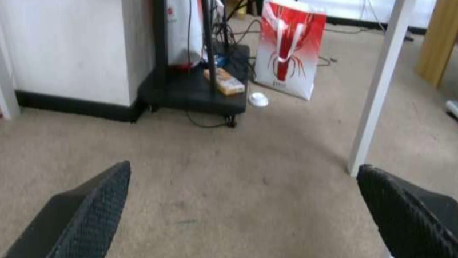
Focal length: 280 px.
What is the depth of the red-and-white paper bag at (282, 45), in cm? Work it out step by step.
True span: about 28.3 cm
Endpoints: (259, 41), (319, 53)
Span in the image = sqrt((319 - 259)^2 + (53 - 41)^2) = 61 px
Distance = focal length * true span / span in the image = 280 * 28.3 / 61 = 129.9 cm
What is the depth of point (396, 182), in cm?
10.2
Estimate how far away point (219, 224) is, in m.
0.717
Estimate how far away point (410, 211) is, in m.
0.091
